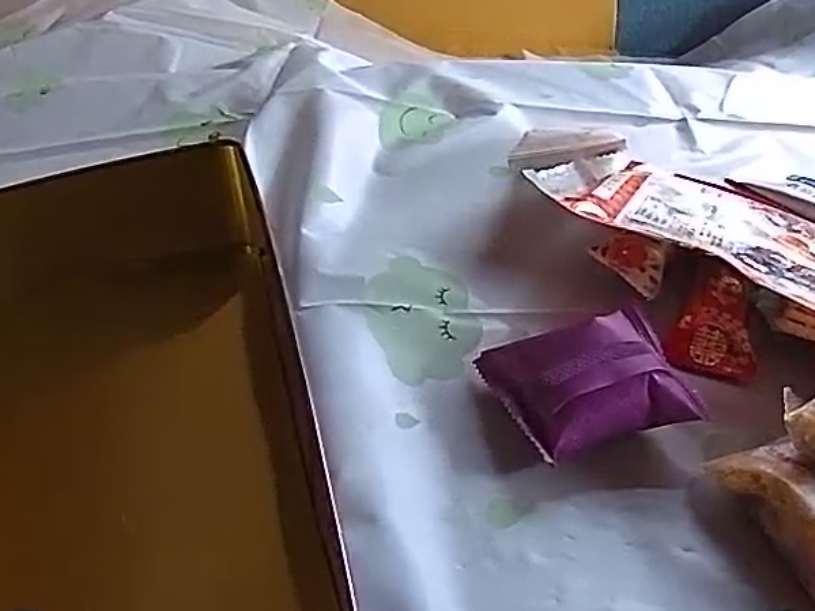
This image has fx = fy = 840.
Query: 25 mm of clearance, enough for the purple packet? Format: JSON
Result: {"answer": false}
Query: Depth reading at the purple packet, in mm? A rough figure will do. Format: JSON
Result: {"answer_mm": 256}
